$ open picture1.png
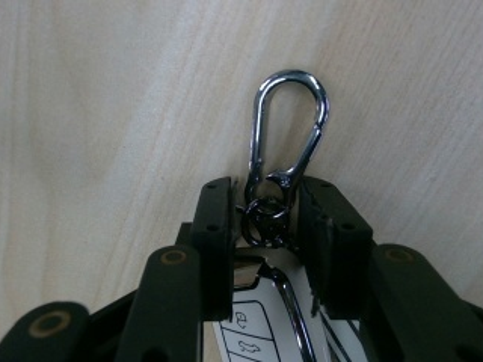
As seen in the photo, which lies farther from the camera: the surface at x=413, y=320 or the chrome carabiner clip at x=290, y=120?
the chrome carabiner clip at x=290, y=120
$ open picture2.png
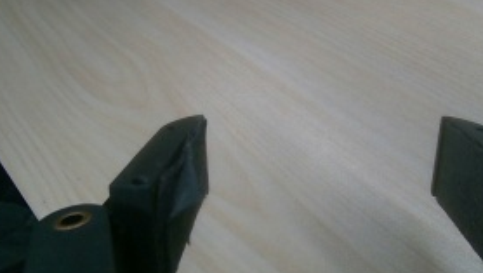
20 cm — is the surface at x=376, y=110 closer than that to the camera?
yes
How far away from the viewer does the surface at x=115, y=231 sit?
about 6.9 cm
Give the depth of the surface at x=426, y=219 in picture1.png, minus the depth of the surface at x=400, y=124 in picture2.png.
-3.7 cm
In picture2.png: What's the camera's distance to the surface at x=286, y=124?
about 15.8 cm
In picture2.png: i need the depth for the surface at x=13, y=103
about 20.8 cm
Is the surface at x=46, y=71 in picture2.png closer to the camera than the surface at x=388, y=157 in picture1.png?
no
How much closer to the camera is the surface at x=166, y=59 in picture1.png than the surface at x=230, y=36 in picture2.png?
9.0 cm
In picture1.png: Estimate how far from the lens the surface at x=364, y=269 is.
about 7.0 cm
